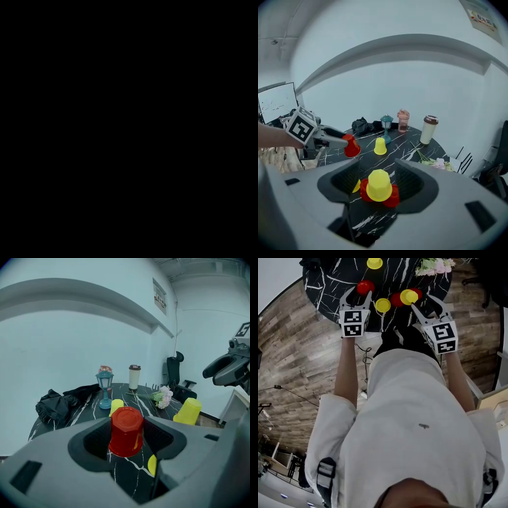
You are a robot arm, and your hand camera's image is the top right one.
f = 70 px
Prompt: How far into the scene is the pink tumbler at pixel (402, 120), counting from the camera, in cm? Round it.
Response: Roughly 57 cm from the viewpoint.

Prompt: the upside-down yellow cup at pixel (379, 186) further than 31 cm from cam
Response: nope

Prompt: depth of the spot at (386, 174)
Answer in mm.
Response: It's 152 mm away.

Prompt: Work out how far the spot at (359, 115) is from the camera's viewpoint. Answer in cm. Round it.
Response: Approximately 93 cm.

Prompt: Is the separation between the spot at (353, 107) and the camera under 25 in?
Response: nope

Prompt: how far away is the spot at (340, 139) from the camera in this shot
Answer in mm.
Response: 215 mm or so.

